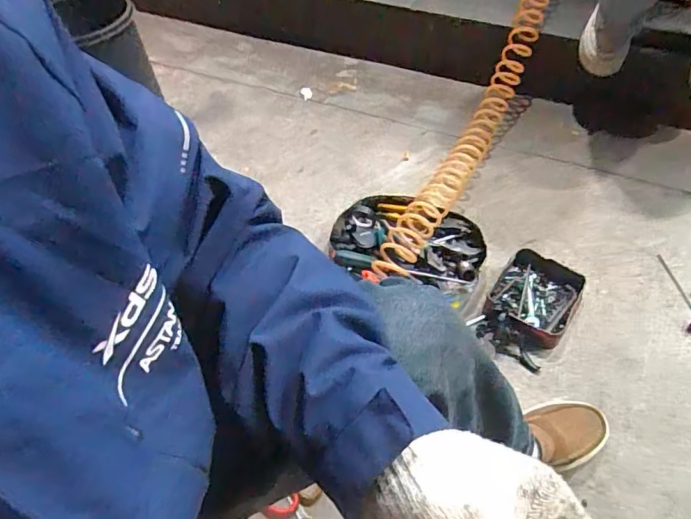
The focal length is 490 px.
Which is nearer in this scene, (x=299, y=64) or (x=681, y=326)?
(x=681, y=326)

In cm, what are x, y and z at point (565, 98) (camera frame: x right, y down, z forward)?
(57.6, -41.9, 124.8)

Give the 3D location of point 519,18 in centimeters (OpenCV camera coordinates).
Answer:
(43.3, -59.4, 120.5)

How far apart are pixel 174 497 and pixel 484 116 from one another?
1111 mm

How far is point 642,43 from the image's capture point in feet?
3.569

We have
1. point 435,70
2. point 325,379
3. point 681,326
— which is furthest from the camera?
point 435,70

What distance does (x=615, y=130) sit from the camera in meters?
1.215

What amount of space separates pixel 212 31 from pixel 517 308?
1.321 metres

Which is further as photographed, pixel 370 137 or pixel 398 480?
pixel 370 137

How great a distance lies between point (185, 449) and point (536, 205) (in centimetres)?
95.6

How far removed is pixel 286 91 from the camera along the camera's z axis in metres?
1.442

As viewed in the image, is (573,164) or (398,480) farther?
(573,164)

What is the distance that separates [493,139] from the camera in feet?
3.908

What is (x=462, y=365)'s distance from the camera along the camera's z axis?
407 mm

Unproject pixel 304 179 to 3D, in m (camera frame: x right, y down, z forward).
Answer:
(-0.093, -0.190, 1.218)

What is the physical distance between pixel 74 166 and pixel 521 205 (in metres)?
0.979

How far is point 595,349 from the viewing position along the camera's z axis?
0.848 m

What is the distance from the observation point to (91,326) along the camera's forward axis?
25.5cm

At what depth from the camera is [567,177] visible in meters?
1.101

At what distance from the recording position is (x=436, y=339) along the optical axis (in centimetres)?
36.9

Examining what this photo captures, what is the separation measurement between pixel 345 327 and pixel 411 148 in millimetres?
968

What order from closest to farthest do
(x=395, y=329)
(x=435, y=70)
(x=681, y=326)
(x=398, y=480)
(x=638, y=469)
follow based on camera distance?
(x=398, y=480) → (x=395, y=329) → (x=638, y=469) → (x=681, y=326) → (x=435, y=70)

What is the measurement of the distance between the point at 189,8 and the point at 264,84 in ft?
1.276
